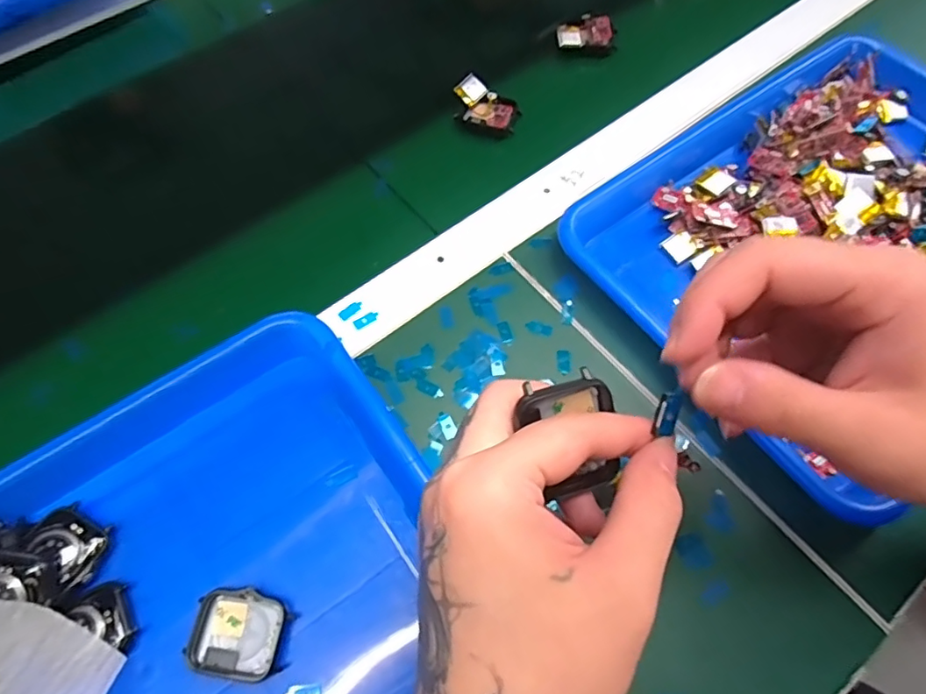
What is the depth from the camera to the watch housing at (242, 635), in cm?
27.2
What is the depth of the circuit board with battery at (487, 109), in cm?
43.9
